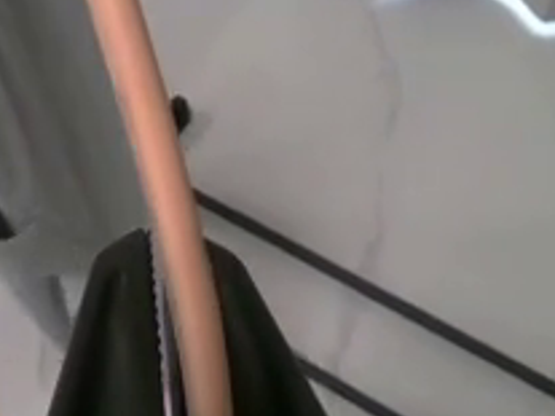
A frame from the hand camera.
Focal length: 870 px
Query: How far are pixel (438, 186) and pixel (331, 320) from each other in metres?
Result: 0.26
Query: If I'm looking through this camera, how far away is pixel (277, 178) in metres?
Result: 1.35
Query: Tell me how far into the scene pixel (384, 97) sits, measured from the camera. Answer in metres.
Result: 1.42
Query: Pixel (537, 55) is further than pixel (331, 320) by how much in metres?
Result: 0.21
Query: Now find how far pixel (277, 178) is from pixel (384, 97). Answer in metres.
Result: 0.21
